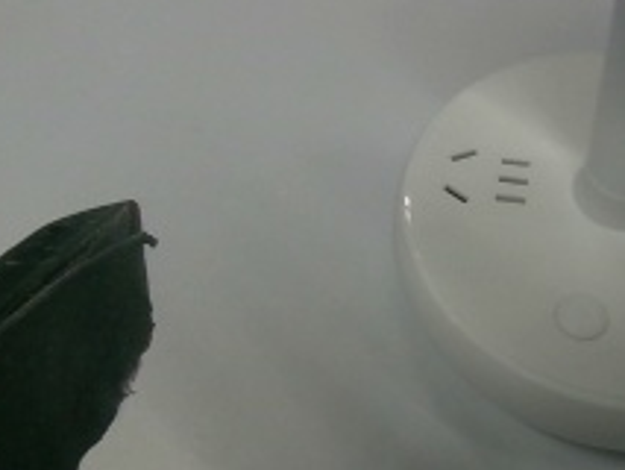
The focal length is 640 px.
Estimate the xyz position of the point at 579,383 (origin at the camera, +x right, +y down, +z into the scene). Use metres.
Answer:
(0.058, 0.032, 0.134)

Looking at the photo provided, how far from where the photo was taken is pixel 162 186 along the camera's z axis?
0.746 feet

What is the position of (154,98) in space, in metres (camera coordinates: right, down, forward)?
(-0.061, -0.054, 0.255)

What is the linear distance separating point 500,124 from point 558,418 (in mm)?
82

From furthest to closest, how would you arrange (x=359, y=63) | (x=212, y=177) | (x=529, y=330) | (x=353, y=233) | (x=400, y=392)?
(x=359, y=63), (x=212, y=177), (x=353, y=233), (x=400, y=392), (x=529, y=330)

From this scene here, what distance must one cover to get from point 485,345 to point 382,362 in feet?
0.129

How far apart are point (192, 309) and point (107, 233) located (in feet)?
0.401

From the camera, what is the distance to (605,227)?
15.2cm

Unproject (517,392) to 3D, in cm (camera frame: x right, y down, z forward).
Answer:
(4.7, 3.6, 14.4)

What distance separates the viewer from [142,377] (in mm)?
188

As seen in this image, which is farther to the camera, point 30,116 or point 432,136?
point 30,116

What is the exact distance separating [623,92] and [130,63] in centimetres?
20.6

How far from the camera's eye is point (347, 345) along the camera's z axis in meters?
0.181

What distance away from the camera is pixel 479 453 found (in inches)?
6.22

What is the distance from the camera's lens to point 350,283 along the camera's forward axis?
192 millimetres

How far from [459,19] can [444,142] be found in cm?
9.9

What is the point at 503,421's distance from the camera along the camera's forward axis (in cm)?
16.1

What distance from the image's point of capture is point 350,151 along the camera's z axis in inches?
8.72

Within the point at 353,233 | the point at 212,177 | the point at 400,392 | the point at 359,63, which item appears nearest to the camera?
the point at 400,392

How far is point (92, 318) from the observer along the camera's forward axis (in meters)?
0.075

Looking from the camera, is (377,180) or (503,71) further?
(377,180)

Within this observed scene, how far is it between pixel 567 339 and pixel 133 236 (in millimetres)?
101

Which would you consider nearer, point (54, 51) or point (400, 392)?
point (400, 392)
